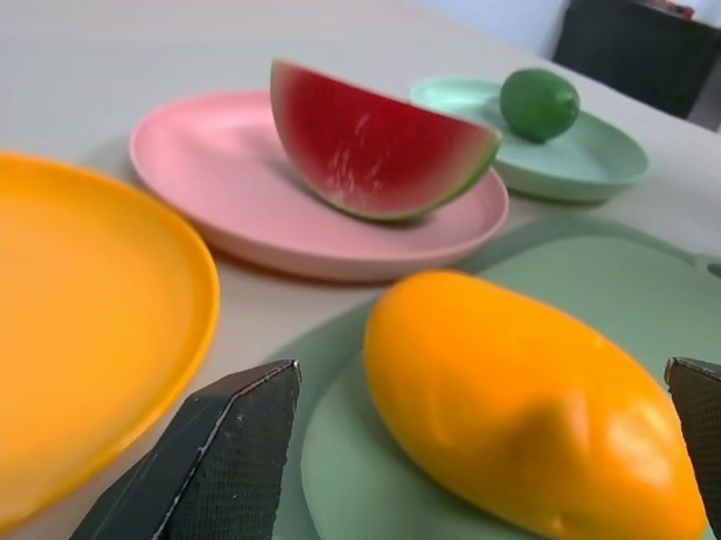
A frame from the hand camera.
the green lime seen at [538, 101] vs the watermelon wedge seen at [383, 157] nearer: The watermelon wedge
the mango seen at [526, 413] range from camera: 13.2 cm
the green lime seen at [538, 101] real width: 6.1 cm
